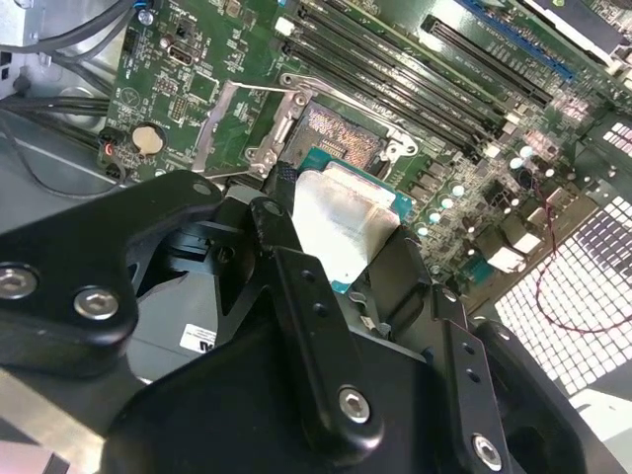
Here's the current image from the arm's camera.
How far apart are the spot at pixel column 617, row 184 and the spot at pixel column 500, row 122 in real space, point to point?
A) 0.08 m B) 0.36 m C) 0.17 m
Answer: A) 0.08 m
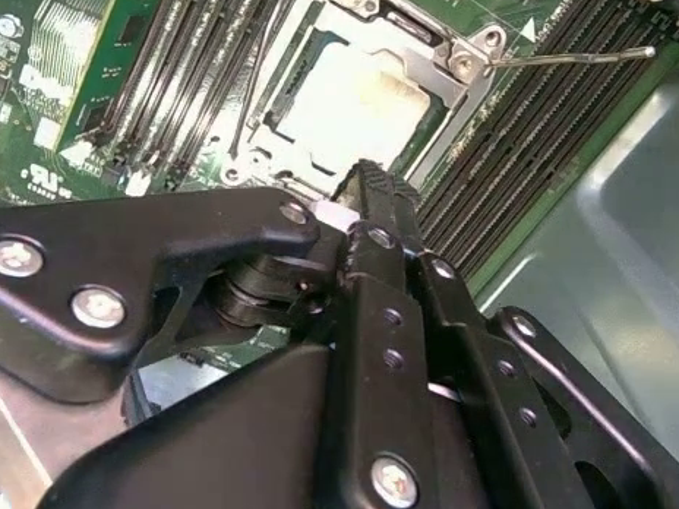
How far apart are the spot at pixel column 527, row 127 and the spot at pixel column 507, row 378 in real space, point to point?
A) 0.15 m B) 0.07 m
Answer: A) 0.15 m
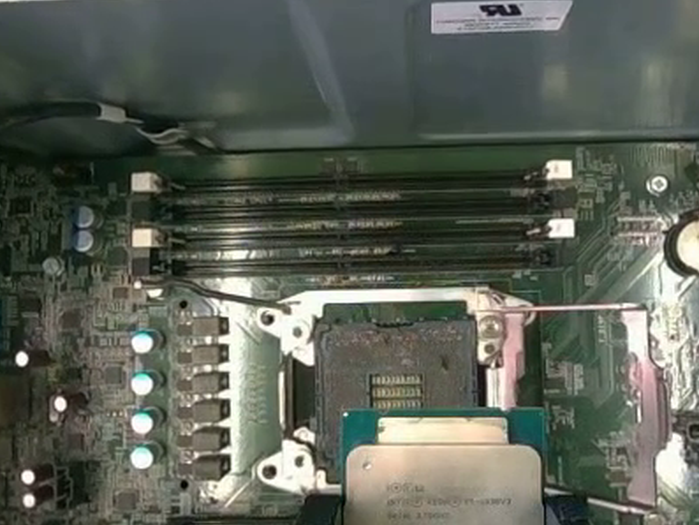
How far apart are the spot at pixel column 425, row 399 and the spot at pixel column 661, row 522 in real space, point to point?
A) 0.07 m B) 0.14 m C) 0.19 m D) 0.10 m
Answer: D) 0.10 m
